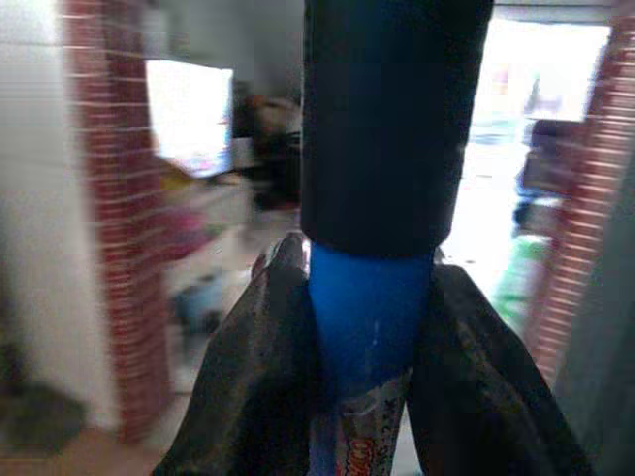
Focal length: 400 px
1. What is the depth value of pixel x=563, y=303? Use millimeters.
Approx. 617 millimeters
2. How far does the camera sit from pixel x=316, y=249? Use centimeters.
Approx. 6.4 centimeters
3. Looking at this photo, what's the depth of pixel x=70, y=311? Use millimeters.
Approx. 905 millimeters
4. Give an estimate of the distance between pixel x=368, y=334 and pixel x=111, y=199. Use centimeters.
Approx. 84.4 centimeters
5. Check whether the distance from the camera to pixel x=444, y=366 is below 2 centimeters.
No
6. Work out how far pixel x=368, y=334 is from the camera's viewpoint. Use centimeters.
Approx. 6.6 centimeters
